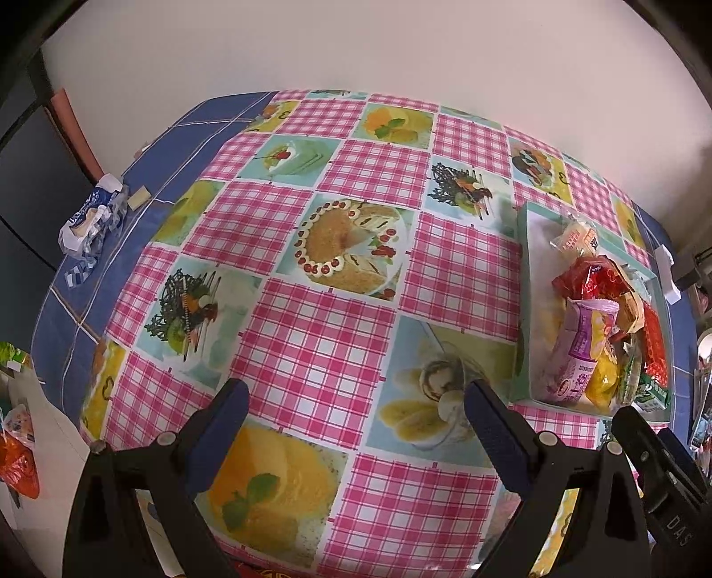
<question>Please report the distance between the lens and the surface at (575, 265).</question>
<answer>Approximately 7.7 in.</answer>
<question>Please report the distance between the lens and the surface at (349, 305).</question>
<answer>Approximately 9.4 in.</answer>
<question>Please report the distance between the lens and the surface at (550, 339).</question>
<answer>Approximately 8.6 in.</answer>
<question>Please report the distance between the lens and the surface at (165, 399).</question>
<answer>Approximately 7.8 in.</answer>
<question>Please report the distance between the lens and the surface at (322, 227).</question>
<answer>Approximately 10.7 in.</answer>
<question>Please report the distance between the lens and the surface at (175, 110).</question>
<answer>Approximately 19.7 in.</answer>
